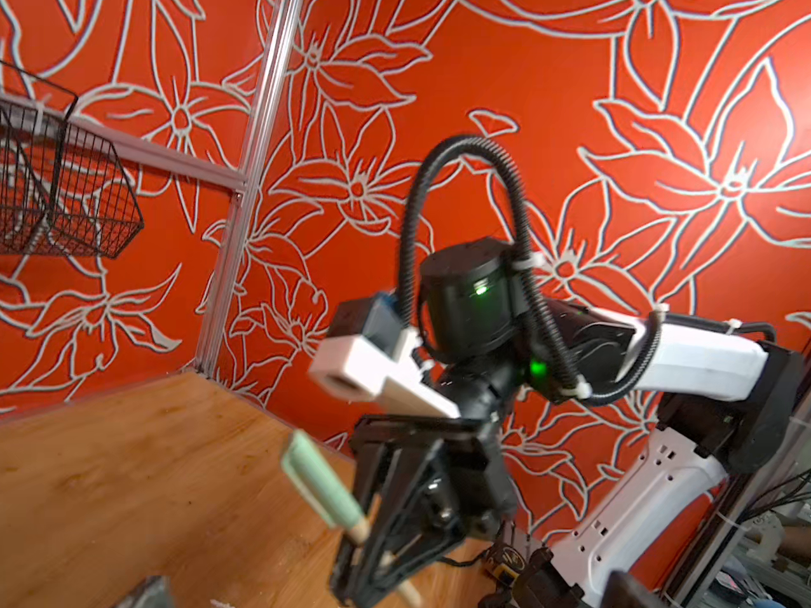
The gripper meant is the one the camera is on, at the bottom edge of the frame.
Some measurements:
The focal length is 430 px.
Operator: Which way should I jog the tool to line it up with the thin tan pen located at (357, 527), left or right?
[A] right
[B] left
Robot: B
Operator: i need the depth for the thin tan pen located at (357, 527)
[A] 9 inches
[B] 14 inches
Robot: A
